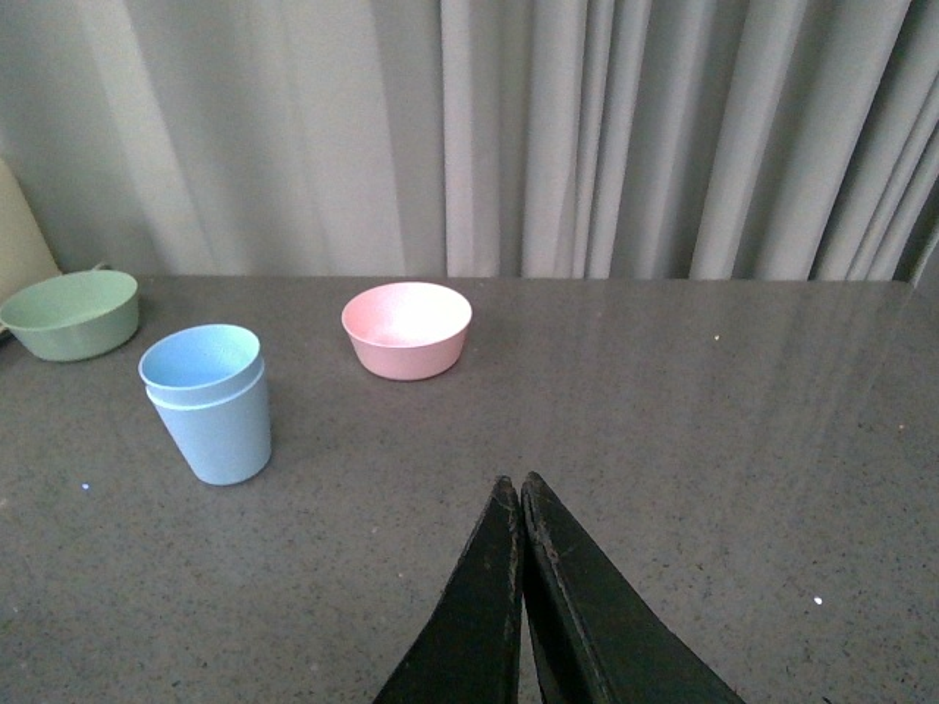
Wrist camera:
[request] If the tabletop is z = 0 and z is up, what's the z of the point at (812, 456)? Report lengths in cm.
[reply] It's 0.0cm up.
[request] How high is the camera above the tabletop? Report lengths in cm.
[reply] The camera is at 30.9cm.
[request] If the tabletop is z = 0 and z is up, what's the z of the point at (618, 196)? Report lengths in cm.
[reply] Its height is 10.7cm.
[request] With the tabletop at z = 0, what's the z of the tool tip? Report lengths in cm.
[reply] The tips are 23.5cm up.
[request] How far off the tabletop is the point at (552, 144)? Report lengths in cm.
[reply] It's 16.2cm up.
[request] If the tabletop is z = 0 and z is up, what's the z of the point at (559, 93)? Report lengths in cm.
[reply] Its height is 21.3cm.
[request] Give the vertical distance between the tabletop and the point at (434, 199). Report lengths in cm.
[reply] Its height is 9.3cm.
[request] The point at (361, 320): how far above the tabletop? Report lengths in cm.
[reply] Its height is 2.8cm.
